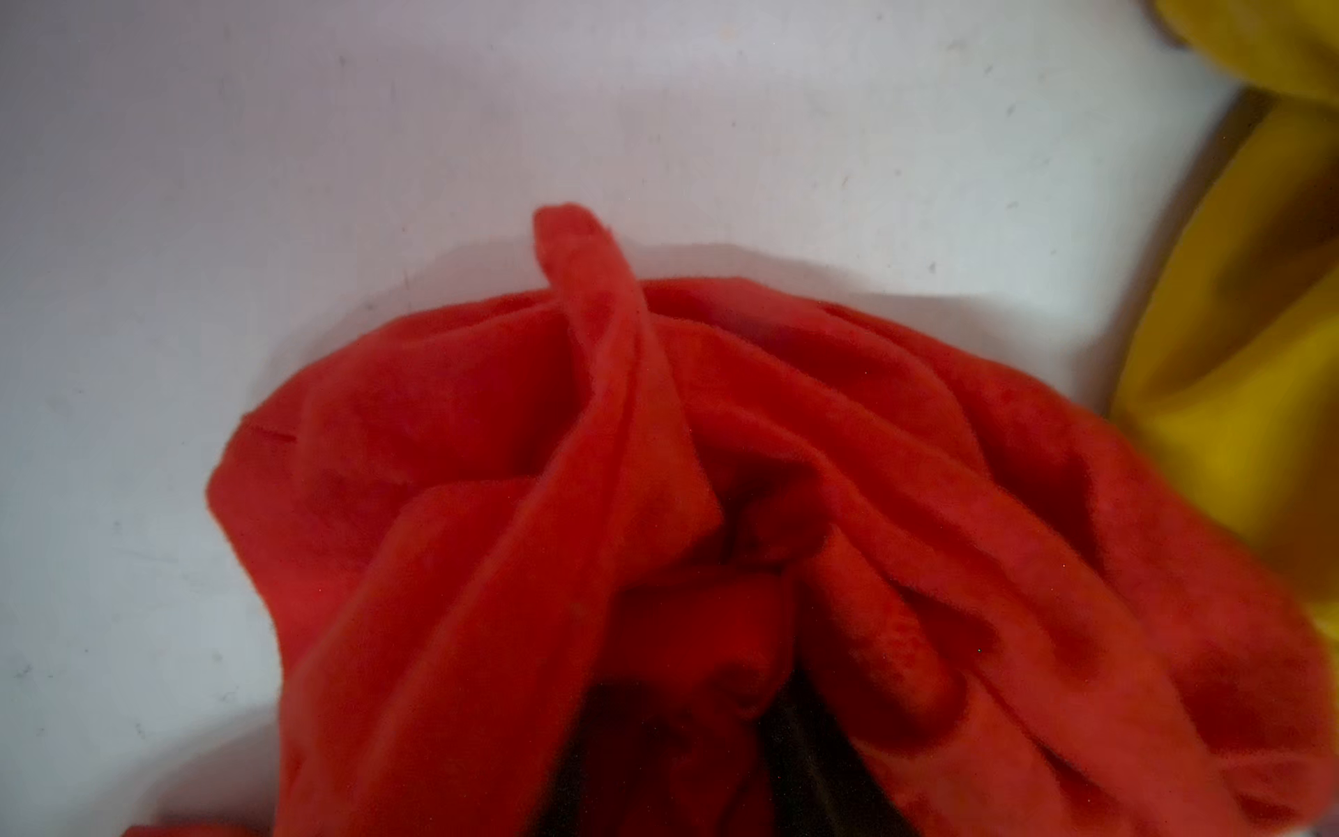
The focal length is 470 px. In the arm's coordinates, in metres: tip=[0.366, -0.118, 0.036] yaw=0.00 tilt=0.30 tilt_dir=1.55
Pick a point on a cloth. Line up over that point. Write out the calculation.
Cloth: pixel (1224, 402)
Going straight down, the gripper lands at: (667, 613)
Error right in the picture ≈ 0.094 m
Error up in the picture ≈ 0.054 m
Picture right, in the arm's axes = (cos(yaw), sin(yaw)) = (cos(0.00), sin(0.00)) = (1.000, 0.000)
Picture up, in the arm's axes = (-sin(yaw), cos(yaw)) = (0.000, 1.000)
Move = error right · picture right + error up · picture up = 0.094 · (1.000, 0.000) + 0.054 · (0.000, 1.000) = (0.094, 0.054) m
New position = tip + move = (0.366, -0.118) + (0.094, 0.054) = (0.460, -0.064) m
Length of the move = √(0.094² + 0.054²) = 0.108 m
Already lined up (within 0.02 m)? 0.108 ≥ 0.02, so no
